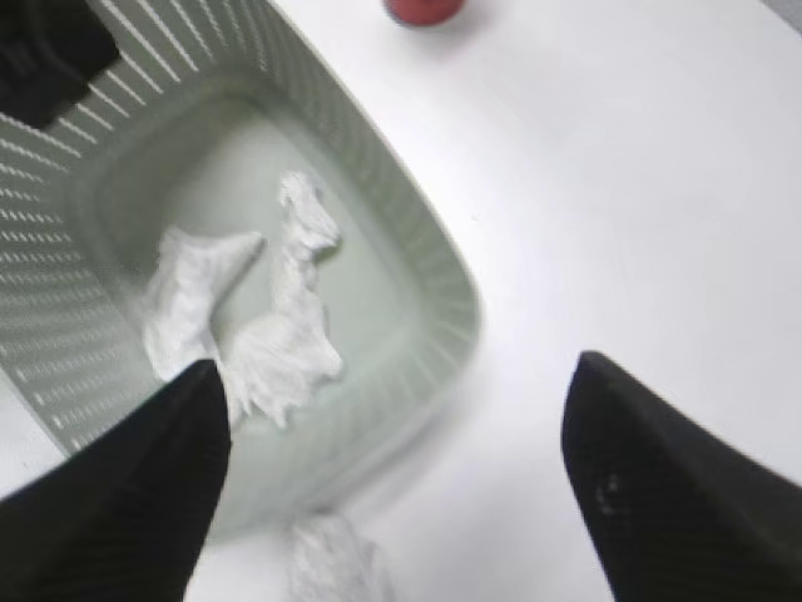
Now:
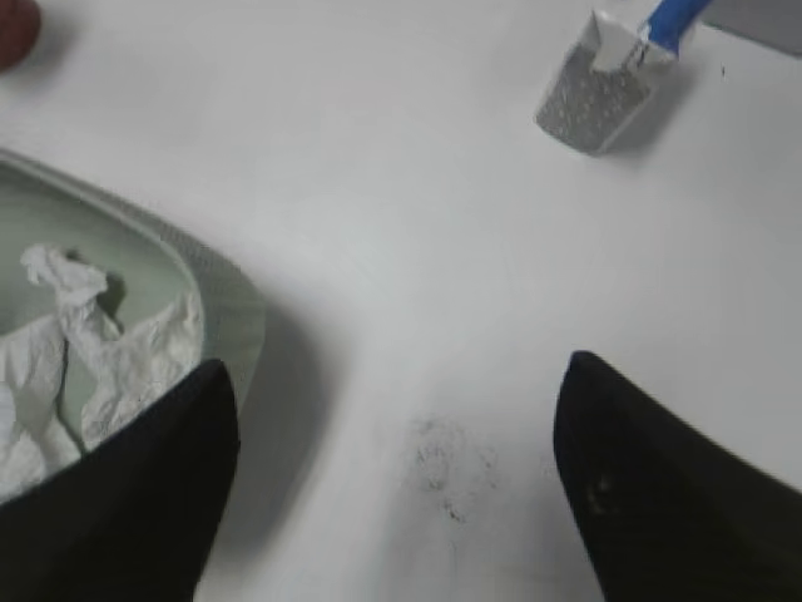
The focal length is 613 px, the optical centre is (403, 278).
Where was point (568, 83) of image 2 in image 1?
out of view
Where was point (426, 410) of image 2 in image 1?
hidden
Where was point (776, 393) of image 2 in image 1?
out of view
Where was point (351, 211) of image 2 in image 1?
[686, 252]
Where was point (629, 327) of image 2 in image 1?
out of view
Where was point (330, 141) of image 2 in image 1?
[687, 185]
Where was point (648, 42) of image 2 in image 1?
out of view
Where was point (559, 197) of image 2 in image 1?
out of view
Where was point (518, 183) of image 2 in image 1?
out of view
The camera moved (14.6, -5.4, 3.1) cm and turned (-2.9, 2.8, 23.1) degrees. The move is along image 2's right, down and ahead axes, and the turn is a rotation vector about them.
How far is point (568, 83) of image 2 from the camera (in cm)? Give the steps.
Match in image 1: out of view, so can't triangulate
Estimated depth ≈ 26.7 cm
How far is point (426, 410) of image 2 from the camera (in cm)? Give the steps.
Match in image 1: hidden, so can't triangulate
Estimated depth ≈ 29.9 cm
